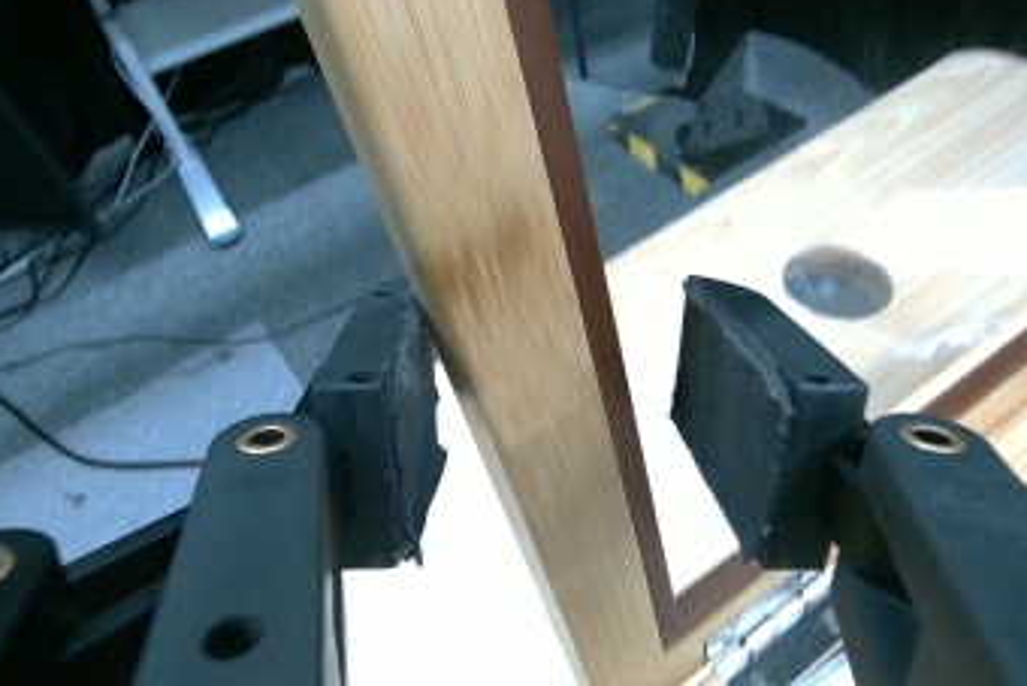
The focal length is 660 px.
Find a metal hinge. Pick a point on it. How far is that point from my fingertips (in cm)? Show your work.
Where the fingertips would meet: pixel (573, 385), depth ~ 11.2 cm
Metal hinge: pixel (768, 645), depth ~ 15.1 cm
Forward = object depth - fingertip depth = 15.1 - 11.2 = 3.9 cm
Right of the fingertips ~ 4.9 cm
Down from the fingertips ~ 6.3 cm
Total distance = sqrt(forward**2 + right**2 + down**2) = sqrt(3.9**2 + 4.9**2 + 6.3**2) = 8.9 cm
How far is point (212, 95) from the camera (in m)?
1.811
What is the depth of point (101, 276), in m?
1.449
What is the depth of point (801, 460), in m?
0.078
